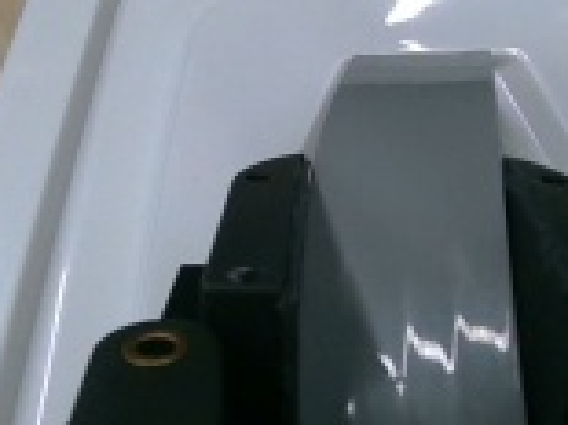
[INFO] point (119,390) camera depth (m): 0.067
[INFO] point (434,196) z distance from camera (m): 0.095
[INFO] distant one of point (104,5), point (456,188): point (104,5)
